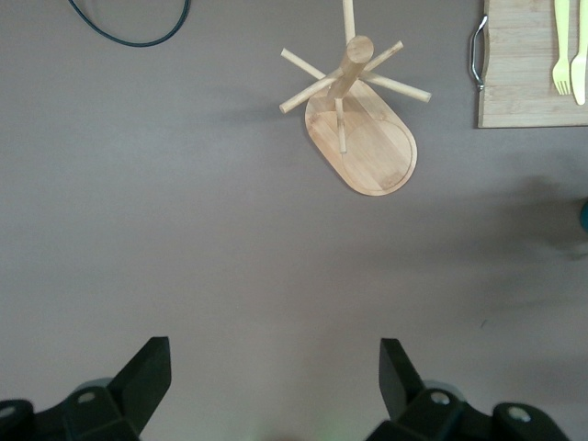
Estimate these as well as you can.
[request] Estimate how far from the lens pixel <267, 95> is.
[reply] 60.4 centimeters
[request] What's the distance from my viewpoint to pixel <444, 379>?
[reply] 68.3 centimeters
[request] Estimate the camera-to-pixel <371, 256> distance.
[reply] 64.6 centimeters
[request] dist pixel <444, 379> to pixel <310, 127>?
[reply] 53.9 centimeters
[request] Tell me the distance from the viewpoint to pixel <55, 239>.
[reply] 64.4 centimeters
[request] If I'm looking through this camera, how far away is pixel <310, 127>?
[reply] 60.3 centimeters
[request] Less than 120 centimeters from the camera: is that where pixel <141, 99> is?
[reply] yes
